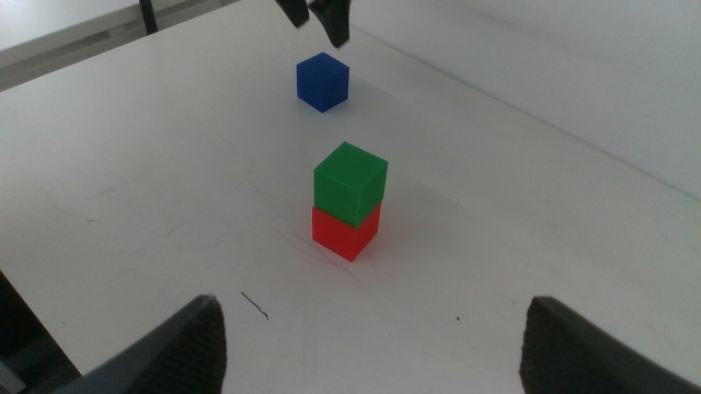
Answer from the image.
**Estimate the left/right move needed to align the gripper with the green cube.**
0.7 cm left

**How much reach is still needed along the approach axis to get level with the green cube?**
33.2 cm

